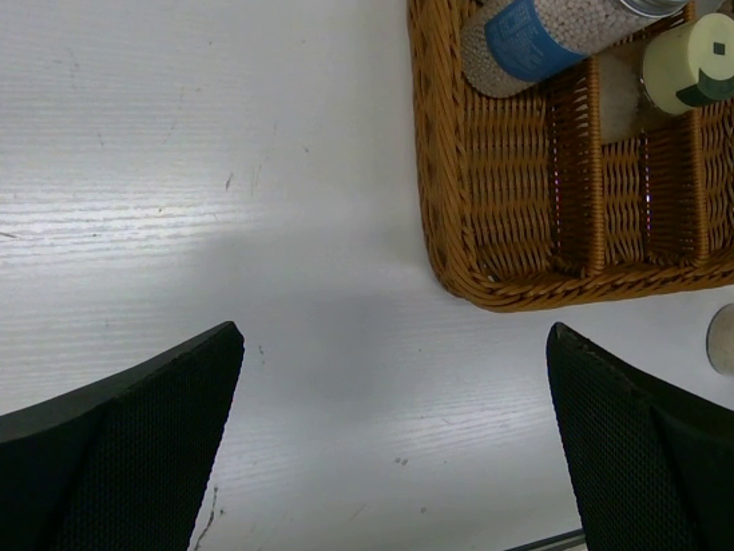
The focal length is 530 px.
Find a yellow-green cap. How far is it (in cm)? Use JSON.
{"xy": [698, 62], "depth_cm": 27.9}
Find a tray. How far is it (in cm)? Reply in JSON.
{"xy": [547, 218], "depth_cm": 37.6}
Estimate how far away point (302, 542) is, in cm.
33.1
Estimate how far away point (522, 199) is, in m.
0.37
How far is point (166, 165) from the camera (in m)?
0.29
